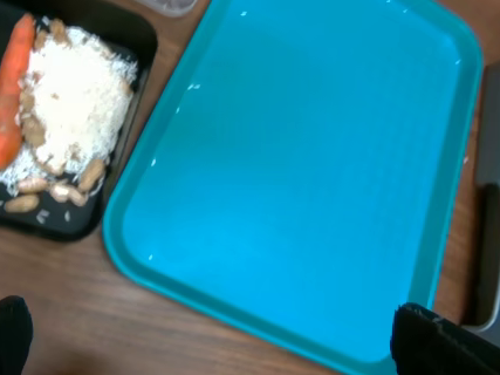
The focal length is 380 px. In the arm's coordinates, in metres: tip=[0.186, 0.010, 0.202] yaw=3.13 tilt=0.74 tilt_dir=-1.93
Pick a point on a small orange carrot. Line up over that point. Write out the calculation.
Small orange carrot: pixel (4, 95)
Spot straight below the gripper: (129, 286)
Offset right in the picture ≈ -0.100 m
Offset up in the picture ≈ 0.133 m
Picture right, in the arm's axes = (cos(yaw), sin(yaw)) = (cos(3.13), sin(3.13)) = (-1.000, 0.012)
Picture up, in the arm's axes = (-sin(yaw), cos(yaw)) = (-0.012, -1.000)
Move = offset right × picture right + offset up × picture up = -0.100 × (-1.000, 0.012) + 0.133 × (-0.012, -1.000) = (0.098, -0.134) m
New position = tip + move = (0.186, 0.010) + (0.098, -0.134) = (0.284, -0.124) m
Length of the move = √(0.098² + (-0.134)²) = 0.166 m
Lined up before the move (within 0.02 m)? 0.166 ≥ 0.02, so no
